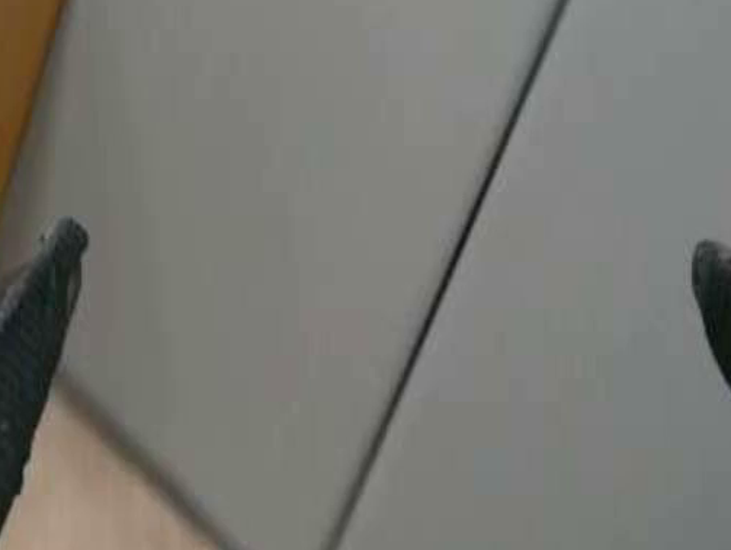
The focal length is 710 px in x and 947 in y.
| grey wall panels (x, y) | (364,112) |
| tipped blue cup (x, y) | Tipped blue cup not visible |
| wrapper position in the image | No wrapper in this image |
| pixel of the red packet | Not visible |
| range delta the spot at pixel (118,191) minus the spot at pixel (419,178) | 13.2 cm |
